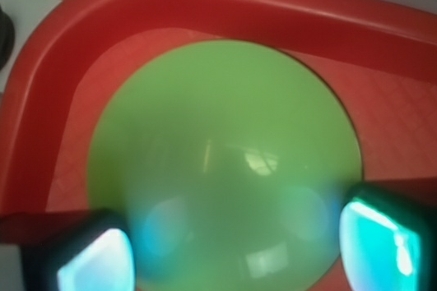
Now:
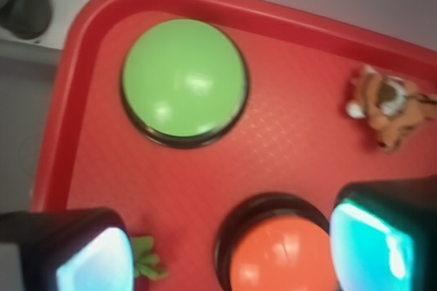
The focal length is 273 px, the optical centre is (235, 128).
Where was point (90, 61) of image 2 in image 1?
[53, 120]
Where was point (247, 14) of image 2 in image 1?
[346, 27]
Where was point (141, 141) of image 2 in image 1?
hidden
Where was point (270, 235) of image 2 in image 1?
out of view
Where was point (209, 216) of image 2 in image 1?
out of view
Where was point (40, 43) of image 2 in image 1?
out of view
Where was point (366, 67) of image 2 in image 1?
out of view
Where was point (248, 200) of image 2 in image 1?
out of view
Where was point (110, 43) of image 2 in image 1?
[92, 87]
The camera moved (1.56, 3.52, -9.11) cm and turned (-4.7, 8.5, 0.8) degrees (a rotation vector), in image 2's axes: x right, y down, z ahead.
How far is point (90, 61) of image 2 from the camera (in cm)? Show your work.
Match in image 1: (53, 120)
Lens distortion: too large to triangulate
Depth ≈ 17.7 cm
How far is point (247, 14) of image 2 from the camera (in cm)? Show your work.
Match in image 1: (346, 27)
Lens distortion: small
Without the rotation = (346, 27) rotated by (4.7, -8.5, -0.8) degrees = (303, 5)
Parallax in x = 303 - 247 = 56 px
Pixels from centre = 303 - 235 = 68 px
Depth = (focal length · move right - pixels from centre · move ahead) / parallax = (273 · 1.56 - 68 · (-9.11)) / 56 = (425.88 - (-619.48)) / 56 = 1045.36 / 56 = 18.7 cm
